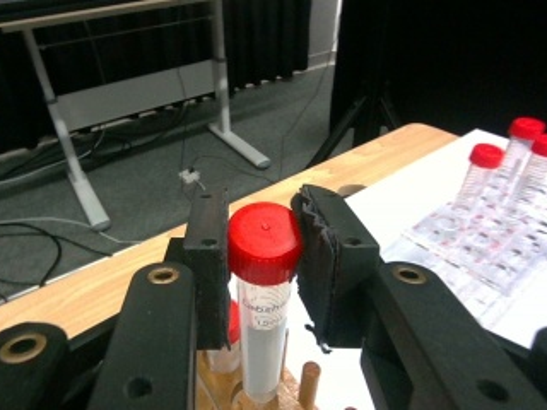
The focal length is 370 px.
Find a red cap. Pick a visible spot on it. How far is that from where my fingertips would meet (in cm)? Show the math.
Where the fingertips would meet: pixel (260, 230), depth: about 11.4 cm
Red cap: pixel (265, 241), depth: about 8.2 cm
Forward = object depth - fingertip depth = 8.2 - 11.4 = -3.2 cm
Right of the fingertips: about -0.2 cm
Down from the fingertips: about 0.1 cm
Distance = sqrt(forward^2 + right^2 + down^2) = sqrt((-3.2)^2 + (-0.2)^2 + 0.1^2) = 3.2 cm
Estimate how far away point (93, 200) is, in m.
1.49
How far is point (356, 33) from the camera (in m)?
1.32
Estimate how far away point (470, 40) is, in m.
1.07
